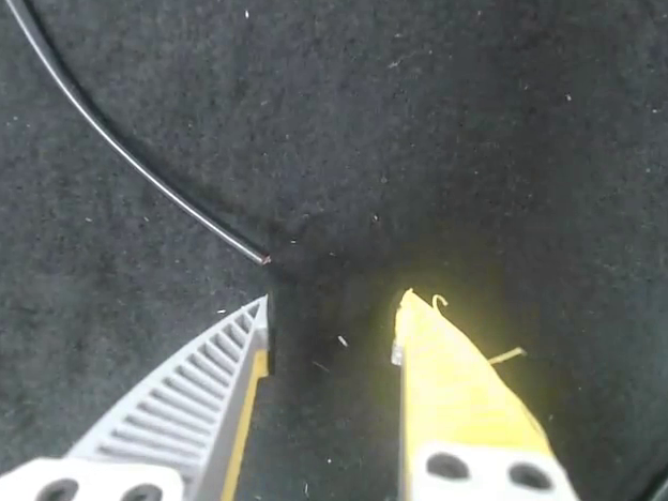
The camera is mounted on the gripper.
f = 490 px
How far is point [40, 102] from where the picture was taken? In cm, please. 12.9 cm
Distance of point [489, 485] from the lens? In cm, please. 7.1 cm
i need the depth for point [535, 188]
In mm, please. 149 mm
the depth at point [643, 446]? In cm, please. 15.7 cm
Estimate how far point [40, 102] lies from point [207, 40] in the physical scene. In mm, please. 48 mm
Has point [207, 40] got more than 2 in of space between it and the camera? yes
